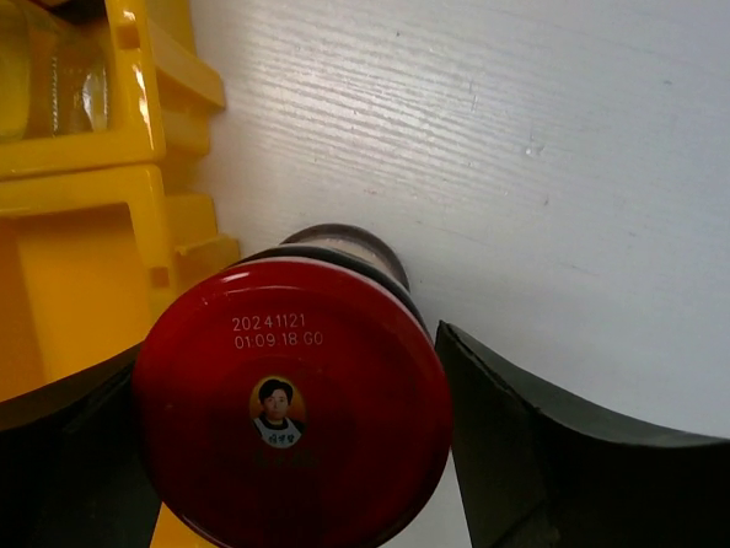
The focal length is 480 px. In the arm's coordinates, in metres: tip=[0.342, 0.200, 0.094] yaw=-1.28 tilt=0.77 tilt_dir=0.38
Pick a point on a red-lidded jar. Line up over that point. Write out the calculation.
Red-lidded jar: pixel (289, 382)
Where the gripper would land: (316, 333)
Gap right in the picture ~ 0.002 m
Gap up in the picture ~ 0.005 m (as if seen from straight overhead; perspective puts the point's pixel below the landing spot)
Picture right, in the arm's axes = (cos(yaw), sin(yaw)) = (cos(-1.28), sin(-1.28)) = (0.287, -0.958)
Picture up, in the arm's axes = (-sin(yaw), cos(yaw)) = (0.958, 0.287)
Move = gap right * picture right + gap up * picture up = 0.002 * (0.287, -0.958) + 0.005 * (0.958, 0.287) = (0.005, 0.000) m
Target = tip + move = (0.342, 0.200) + (0.005, 0.000) = (0.347, 0.200) m
Length of the move = sqrt(0.005**2 + 0.000**2) = 0.005 m
Already lined up (within 0.02 m)? 0.005 < 0.02, so yes
